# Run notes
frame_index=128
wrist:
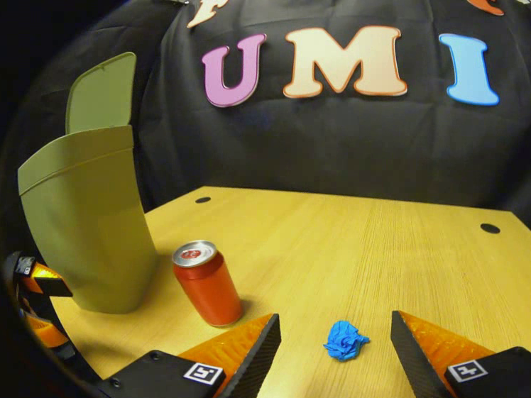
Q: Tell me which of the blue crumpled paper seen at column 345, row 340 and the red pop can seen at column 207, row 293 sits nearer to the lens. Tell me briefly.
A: The blue crumpled paper is closer.
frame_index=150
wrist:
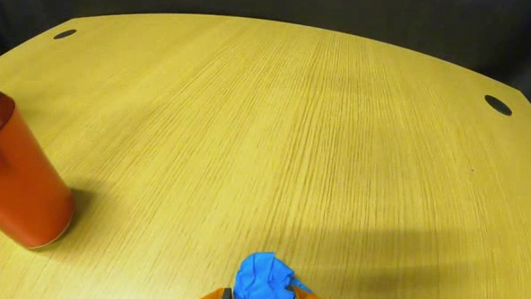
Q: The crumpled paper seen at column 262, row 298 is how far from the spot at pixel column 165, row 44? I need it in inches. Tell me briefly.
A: About 16.8 inches apart.
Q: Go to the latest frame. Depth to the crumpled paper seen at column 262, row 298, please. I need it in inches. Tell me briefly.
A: 4.7 inches, roughly.
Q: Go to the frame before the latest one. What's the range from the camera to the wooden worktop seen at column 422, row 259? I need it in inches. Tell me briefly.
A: Roughly 11.4 inches from the viewpoint.
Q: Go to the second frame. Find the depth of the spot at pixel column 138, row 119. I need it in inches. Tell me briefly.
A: About 9.7 inches.
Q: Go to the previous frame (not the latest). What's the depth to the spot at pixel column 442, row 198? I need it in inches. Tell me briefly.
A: Roughly 20.1 inches from the viewpoint.
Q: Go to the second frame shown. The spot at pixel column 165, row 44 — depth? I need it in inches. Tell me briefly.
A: That's 16.1 inches.
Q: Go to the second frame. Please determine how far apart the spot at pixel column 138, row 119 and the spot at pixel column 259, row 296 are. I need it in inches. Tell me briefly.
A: roughly 8.0 inches
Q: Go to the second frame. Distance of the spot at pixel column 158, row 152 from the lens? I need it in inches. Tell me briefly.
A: 8.4 inches.
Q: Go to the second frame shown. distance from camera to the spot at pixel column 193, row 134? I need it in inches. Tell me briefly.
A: Roughly 9.1 inches from the viewpoint.
